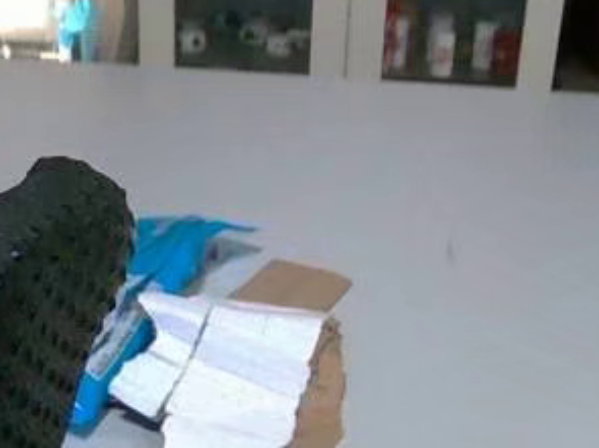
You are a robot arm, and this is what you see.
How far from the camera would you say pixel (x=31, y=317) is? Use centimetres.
7.7 cm
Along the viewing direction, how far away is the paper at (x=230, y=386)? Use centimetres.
32.8 cm
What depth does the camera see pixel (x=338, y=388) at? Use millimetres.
340 mm
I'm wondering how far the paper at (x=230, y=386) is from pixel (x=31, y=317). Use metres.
0.257 m
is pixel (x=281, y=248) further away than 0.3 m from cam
yep
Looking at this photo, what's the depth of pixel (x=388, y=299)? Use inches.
16.1 in
